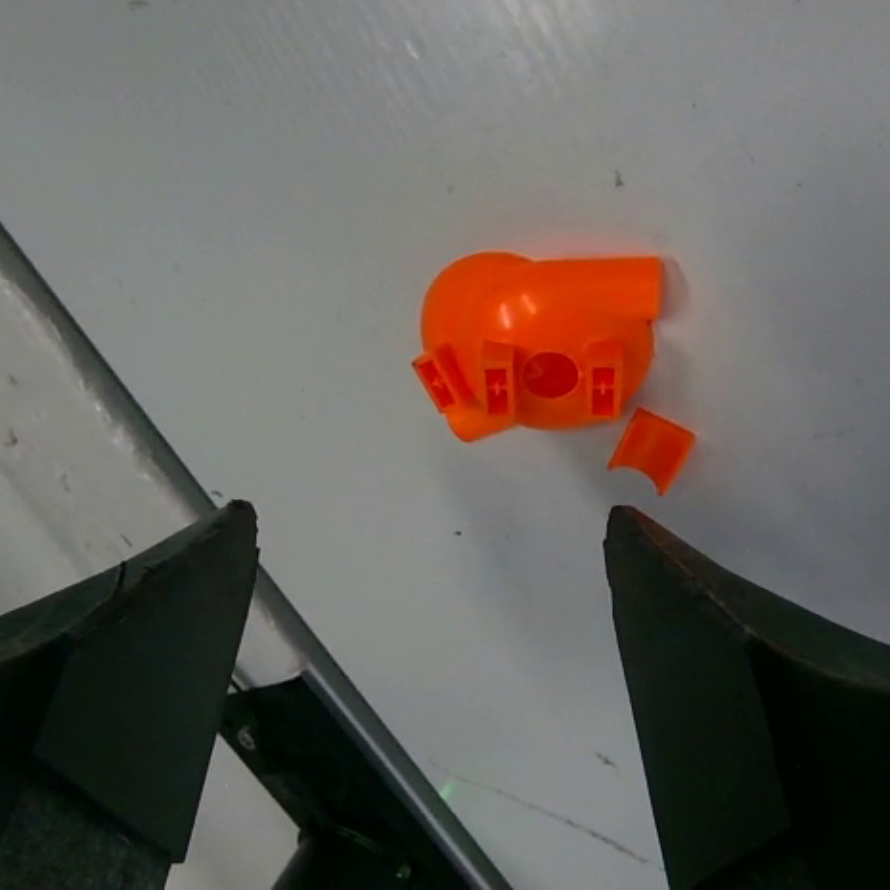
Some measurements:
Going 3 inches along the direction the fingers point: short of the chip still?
No.
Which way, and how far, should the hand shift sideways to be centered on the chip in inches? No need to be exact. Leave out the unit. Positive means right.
2
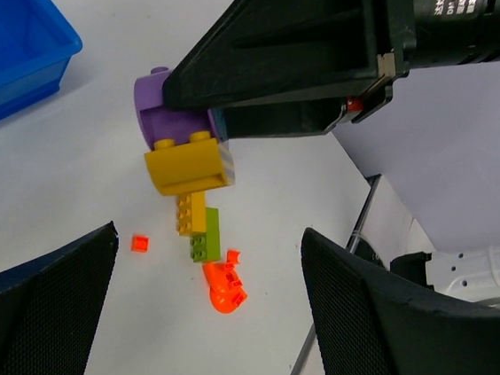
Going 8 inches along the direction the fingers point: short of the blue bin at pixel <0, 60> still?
Yes.
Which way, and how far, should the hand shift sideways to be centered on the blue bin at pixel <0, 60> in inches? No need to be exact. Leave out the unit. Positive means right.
-9
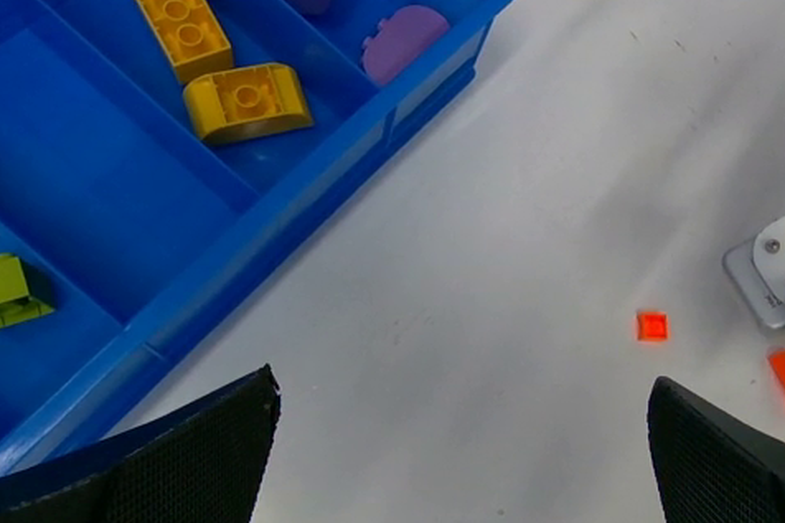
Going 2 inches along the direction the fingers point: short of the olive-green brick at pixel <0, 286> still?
Yes.
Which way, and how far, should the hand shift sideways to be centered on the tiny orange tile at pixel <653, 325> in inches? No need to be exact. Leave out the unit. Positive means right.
4
